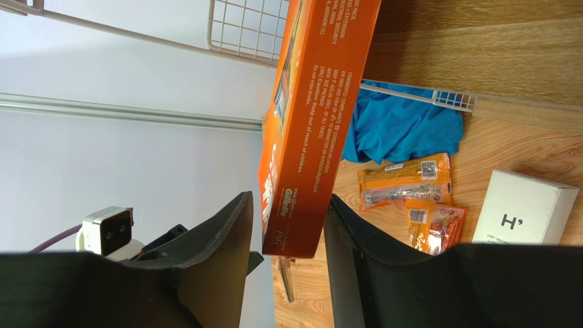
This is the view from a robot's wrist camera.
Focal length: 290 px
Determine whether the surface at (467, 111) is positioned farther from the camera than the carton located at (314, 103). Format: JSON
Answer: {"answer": true}
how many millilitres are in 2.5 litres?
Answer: 2500 ml
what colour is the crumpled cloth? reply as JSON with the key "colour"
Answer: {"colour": "blue"}
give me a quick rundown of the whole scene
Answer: Two dark gripper fingers are in the foreground, with a long printed package between them. Behind it are some cloth, a couple of small packets and a little box on a wooden surface. There's also a pale wall, wire racking and a plug with a cable off to the left.
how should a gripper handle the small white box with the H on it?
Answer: Grip it gently across two opposite sides so the box doesn't get crushed.
